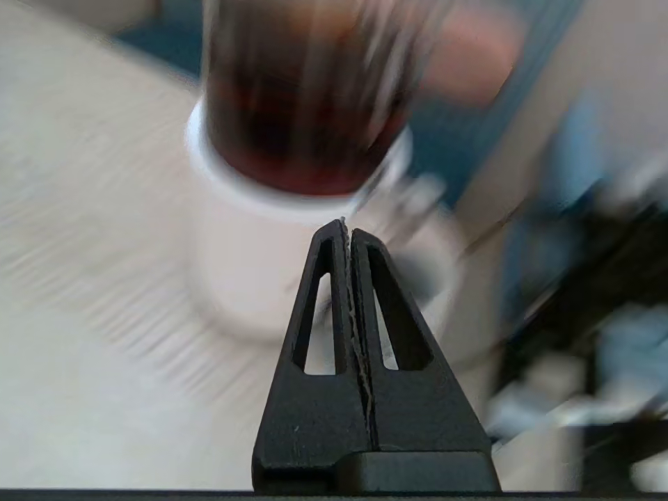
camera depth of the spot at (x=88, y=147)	69.9 centimetres
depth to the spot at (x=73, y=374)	48.1 centimetres
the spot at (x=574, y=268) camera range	60.5 centimetres
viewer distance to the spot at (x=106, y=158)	69.2 centimetres
